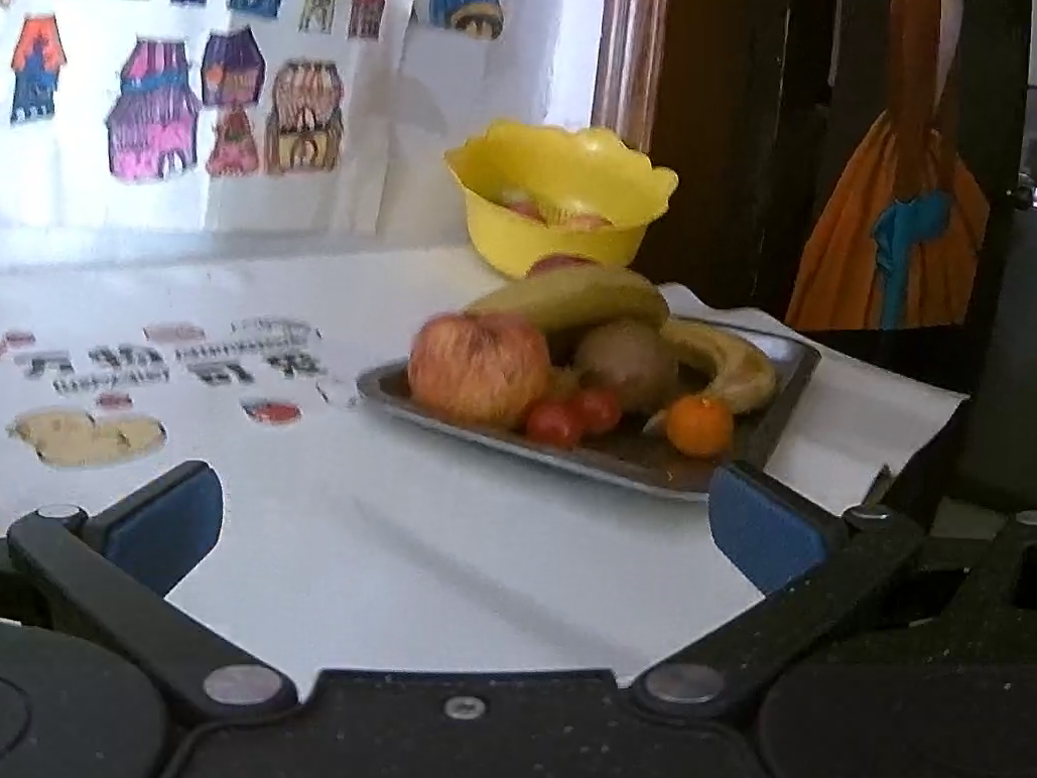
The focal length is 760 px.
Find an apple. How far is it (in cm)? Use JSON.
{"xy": [482, 372], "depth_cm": 34.1}
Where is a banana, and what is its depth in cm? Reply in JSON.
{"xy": [582, 294], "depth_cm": 40.5}
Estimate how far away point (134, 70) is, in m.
0.522
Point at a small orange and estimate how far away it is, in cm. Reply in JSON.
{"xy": [699, 426], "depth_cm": 34.5}
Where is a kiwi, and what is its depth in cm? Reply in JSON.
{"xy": [627, 358], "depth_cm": 38.3}
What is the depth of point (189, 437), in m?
0.316
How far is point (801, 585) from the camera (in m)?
0.069
